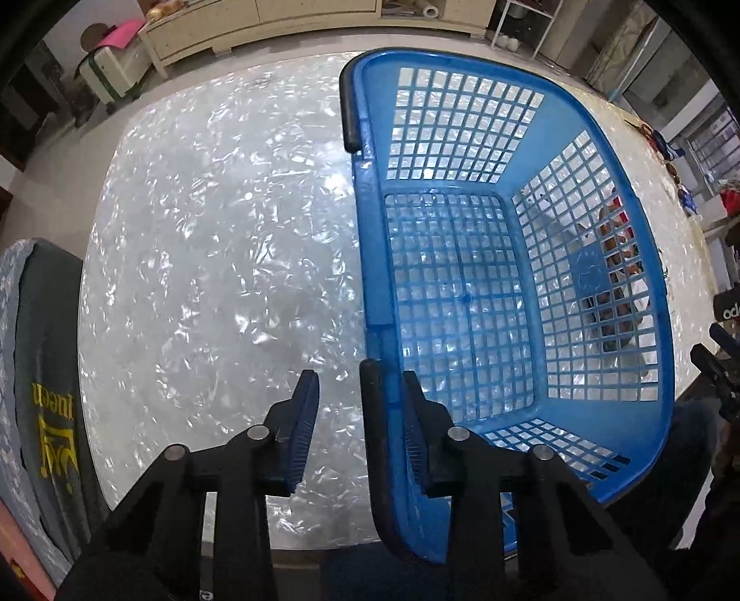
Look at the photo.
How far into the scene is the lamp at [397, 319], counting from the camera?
I can't see the lamp here.
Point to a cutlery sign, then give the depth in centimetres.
I can't find the cutlery sign in this picture.
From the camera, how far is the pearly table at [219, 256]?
23.6 cm.
